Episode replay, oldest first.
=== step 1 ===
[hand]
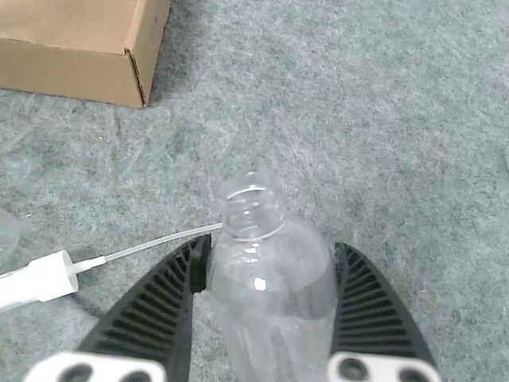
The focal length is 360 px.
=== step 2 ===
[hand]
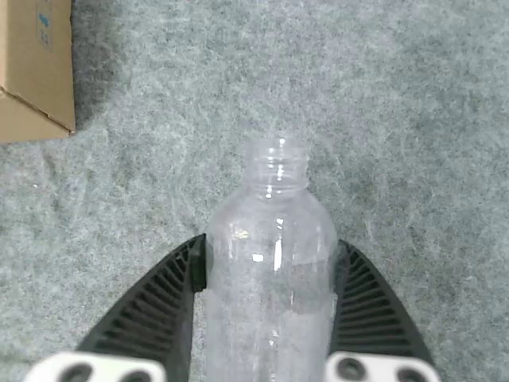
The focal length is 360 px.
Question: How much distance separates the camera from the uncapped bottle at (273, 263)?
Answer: About 11.5 cm

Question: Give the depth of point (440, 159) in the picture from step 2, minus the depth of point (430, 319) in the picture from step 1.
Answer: -3.7 cm

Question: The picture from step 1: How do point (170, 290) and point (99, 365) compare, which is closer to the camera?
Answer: Point (99, 365)

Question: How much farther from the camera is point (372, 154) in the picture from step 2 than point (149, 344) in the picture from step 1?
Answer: 10.0 cm

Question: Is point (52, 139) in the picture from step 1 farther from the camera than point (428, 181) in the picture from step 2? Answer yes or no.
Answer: Yes

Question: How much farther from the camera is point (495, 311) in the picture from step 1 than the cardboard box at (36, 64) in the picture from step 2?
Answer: 7.5 cm

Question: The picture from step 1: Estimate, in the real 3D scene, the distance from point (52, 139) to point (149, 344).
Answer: About 18.4 cm

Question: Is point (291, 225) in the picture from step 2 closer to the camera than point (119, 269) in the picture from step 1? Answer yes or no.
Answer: Yes

